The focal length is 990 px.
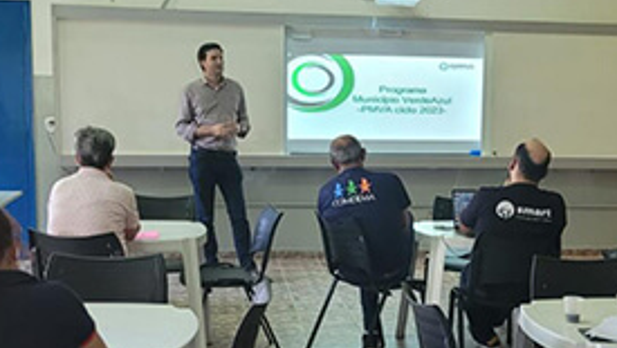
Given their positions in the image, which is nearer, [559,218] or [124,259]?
[124,259]

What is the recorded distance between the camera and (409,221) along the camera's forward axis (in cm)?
522

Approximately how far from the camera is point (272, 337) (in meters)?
5.24

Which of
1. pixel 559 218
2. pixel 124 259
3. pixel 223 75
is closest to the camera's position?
pixel 124 259

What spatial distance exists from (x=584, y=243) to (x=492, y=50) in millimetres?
1938

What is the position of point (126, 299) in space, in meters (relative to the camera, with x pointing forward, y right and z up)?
(3.59, -0.64, -0.45)

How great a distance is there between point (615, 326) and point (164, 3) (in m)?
6.09

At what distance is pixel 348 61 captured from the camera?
8.46m

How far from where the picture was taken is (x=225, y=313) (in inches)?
248

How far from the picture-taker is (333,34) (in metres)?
8.40

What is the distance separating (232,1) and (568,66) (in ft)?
9.60

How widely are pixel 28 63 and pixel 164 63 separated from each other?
1069 mm

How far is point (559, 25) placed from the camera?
8.52 meters

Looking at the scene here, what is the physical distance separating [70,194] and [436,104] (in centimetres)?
467

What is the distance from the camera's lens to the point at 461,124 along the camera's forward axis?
339 inches

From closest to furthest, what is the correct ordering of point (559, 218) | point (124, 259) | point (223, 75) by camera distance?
point (124, 259) → point (559, 218) → point (223, 75)

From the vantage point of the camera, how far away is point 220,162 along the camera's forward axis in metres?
7.23

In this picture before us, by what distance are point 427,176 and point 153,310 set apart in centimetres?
568

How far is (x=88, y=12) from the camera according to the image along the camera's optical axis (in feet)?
26.6

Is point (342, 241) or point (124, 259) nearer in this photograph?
point (124, 259)

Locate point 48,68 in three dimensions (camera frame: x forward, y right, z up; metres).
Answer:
(8.22, -2.05, 0.82)

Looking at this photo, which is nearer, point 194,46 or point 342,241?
point 342,241

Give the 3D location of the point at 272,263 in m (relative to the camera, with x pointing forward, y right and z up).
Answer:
(8.22, -0.29, -0.74)
